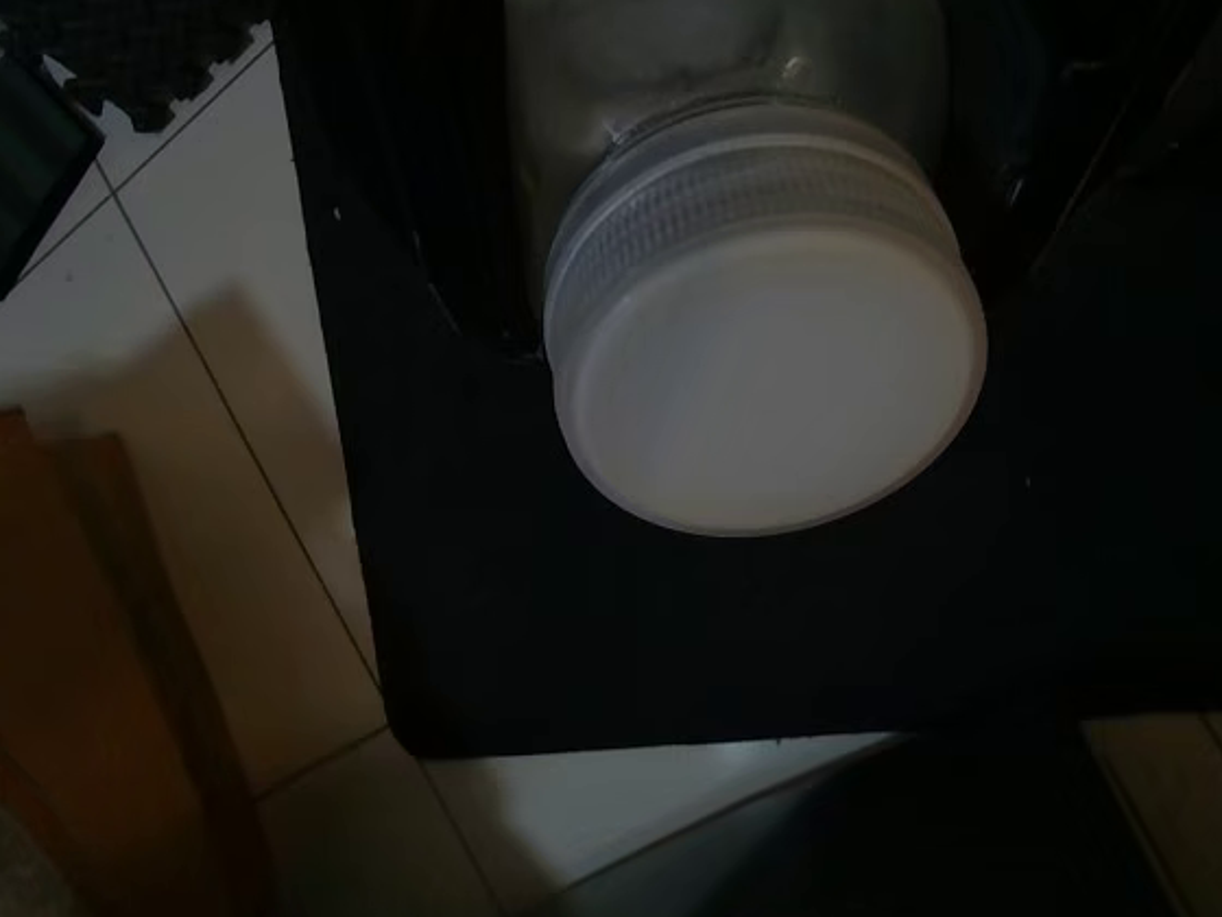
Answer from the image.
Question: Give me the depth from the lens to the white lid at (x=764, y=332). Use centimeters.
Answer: about 6.3cm

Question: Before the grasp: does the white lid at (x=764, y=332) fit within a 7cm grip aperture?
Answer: yes

